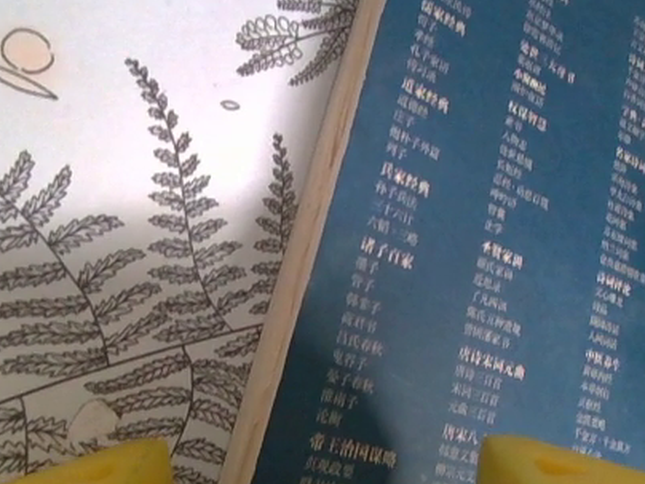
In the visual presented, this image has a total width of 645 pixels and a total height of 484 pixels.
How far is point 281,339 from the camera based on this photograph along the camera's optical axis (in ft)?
0.328

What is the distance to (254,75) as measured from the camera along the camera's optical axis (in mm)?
114

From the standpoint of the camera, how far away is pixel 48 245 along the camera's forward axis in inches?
3.71

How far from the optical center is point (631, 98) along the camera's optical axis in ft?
0.477

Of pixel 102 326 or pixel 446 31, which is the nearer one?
pixel 102 326

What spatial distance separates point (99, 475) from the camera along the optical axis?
0.260ft

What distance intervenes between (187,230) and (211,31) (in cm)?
3.6

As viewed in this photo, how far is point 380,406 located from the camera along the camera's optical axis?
0.342 ft

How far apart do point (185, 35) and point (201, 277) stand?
0.139 feet

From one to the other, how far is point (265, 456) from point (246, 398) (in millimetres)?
12

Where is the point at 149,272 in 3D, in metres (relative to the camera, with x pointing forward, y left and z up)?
(0.101, 0.028, -0.005)

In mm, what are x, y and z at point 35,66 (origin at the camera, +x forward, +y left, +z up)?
(96, 45, 28)

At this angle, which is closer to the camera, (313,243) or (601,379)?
(313,243)

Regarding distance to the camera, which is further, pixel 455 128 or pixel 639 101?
pixel 639 101

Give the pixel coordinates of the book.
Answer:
[516,221]

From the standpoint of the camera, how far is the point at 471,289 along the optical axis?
0.116 m

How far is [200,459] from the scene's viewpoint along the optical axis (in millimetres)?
102

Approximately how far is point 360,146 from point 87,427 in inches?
2.49
